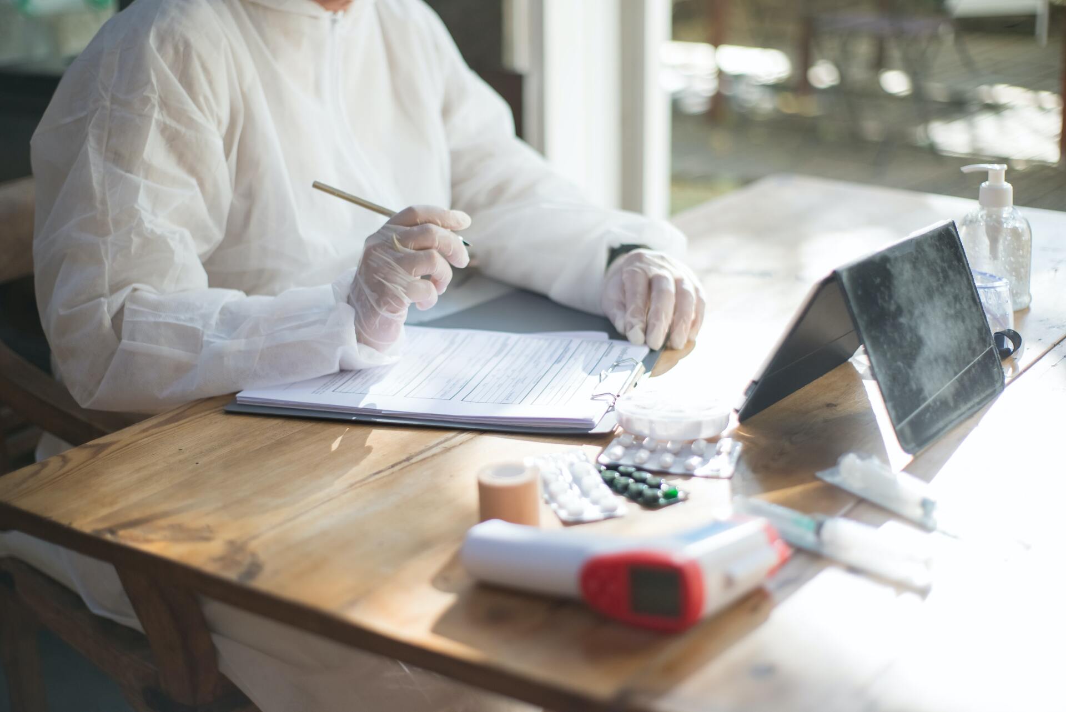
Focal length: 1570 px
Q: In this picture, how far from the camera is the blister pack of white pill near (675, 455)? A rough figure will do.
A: roughly 0.99 metres
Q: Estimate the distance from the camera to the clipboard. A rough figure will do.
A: roughly 1.28 metres
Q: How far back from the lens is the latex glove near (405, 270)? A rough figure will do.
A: roughly 1.11 metres
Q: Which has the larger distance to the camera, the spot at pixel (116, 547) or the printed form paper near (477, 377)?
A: the printed form paper near (477, 377)
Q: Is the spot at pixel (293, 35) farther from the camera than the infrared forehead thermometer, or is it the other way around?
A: the spot at pixel (293, 35)
